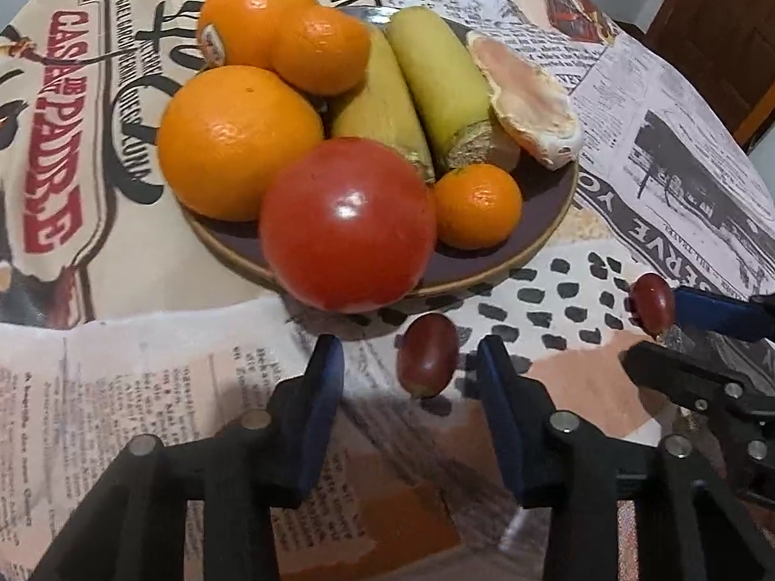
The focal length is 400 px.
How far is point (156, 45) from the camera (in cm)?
20.3
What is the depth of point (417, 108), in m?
0.173
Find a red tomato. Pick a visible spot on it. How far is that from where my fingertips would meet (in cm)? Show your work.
Where the fingertips would meet: pixel (410, 349), depth ≈ 13.1 cm
Red tomato: pixel (347, 218), depth ≈ 9.2 cm
Forward = object depth - fingertip depth = 9.2 - 13.1 = -3.9 cm
Right of the fingertips ≈ -1.5 cm
Down from the fingertips ≈ -4.1 cm
Straight-line distance = √(forward² + right² + down²) = √((-3.9)² + (-1.5)² + (-4.1)²) = 5.9 cm
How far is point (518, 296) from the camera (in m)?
0.149
